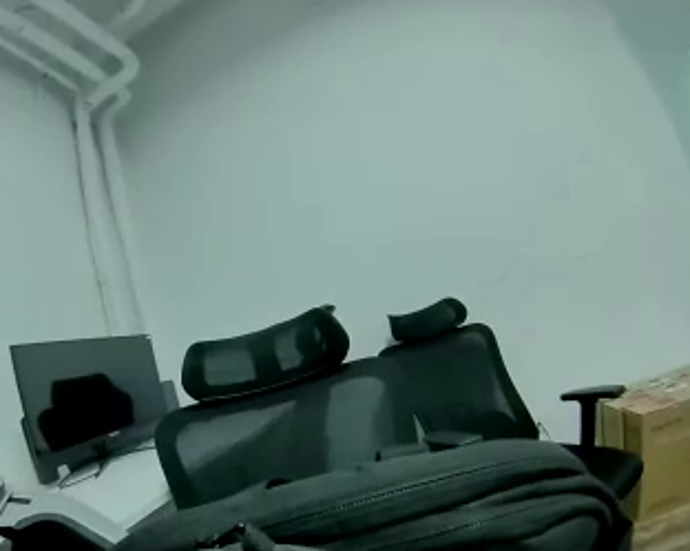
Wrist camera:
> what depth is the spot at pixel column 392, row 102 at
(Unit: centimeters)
It's about 177.2 centimeters away.
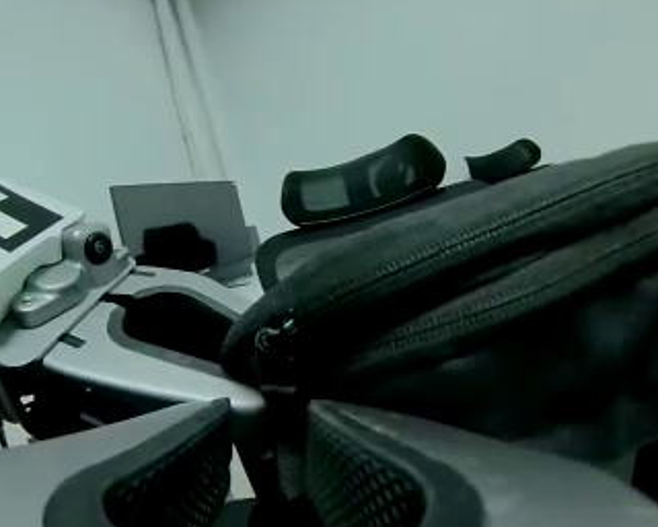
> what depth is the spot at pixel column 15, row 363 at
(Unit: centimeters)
It's about 8.2 centimeters away.
